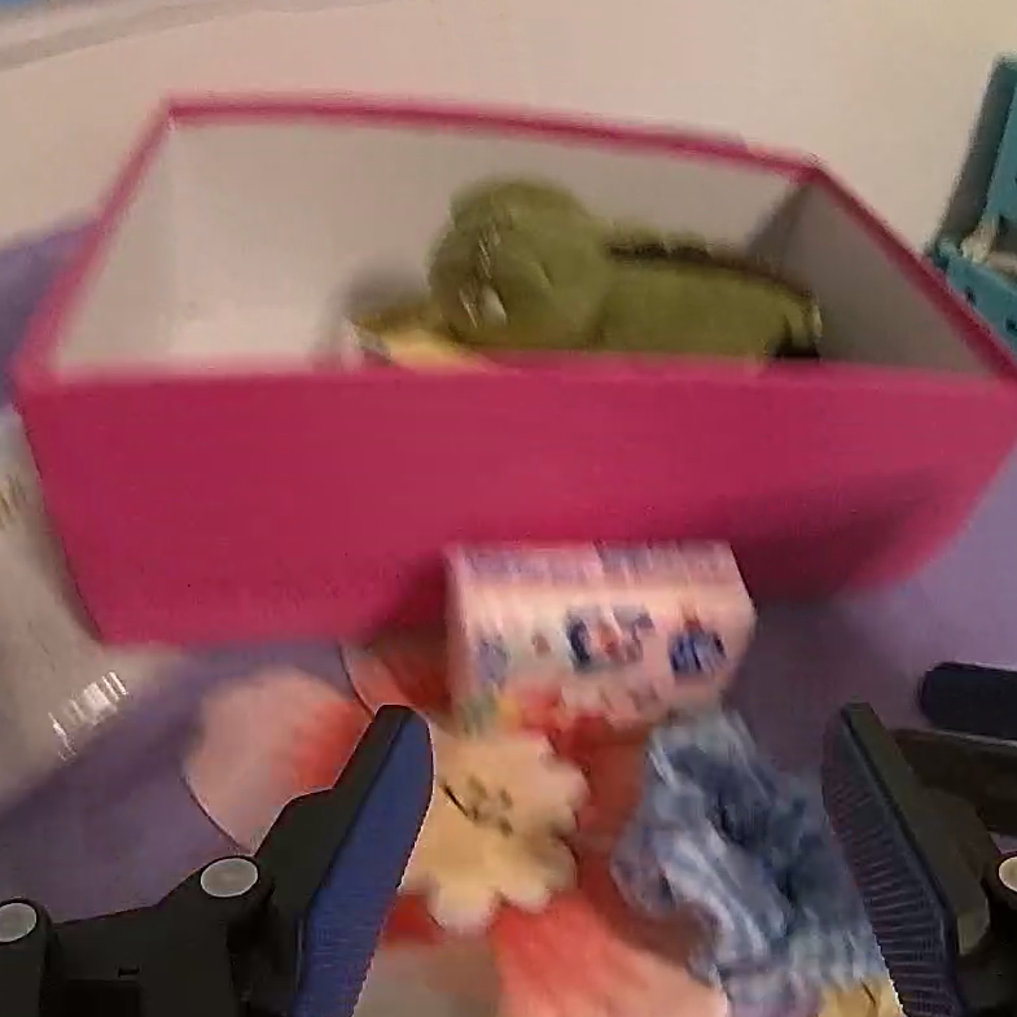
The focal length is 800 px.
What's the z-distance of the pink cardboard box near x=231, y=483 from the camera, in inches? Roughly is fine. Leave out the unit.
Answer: 6
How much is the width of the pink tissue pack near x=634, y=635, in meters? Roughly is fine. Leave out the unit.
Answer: 0.05
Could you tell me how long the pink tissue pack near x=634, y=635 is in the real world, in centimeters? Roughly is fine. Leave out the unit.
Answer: 8
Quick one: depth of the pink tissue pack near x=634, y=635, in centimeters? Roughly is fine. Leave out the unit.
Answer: 19
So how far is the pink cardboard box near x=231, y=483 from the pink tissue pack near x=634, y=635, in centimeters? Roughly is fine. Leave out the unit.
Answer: 10
